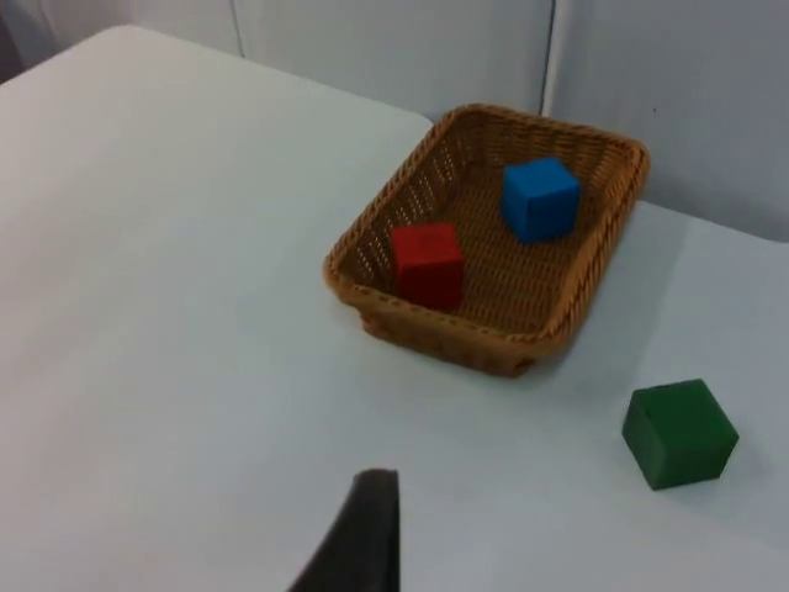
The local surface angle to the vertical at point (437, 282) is 1°.
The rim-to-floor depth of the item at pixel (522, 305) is 0.056 metres.
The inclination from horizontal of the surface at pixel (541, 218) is 89°.
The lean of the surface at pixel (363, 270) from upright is 18°.
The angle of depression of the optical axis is 44°.
